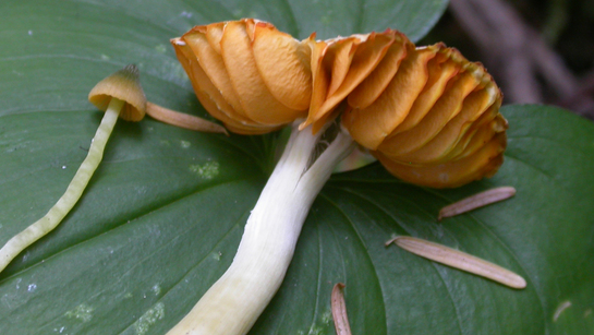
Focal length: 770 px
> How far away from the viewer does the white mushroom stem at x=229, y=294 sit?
9.2 cm
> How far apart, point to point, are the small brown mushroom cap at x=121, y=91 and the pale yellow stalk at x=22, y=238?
2.3 cm
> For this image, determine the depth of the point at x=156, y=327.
9.4 cm
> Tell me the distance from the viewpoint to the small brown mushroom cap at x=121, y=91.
9.8 cm
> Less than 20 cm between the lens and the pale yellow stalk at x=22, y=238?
Yes
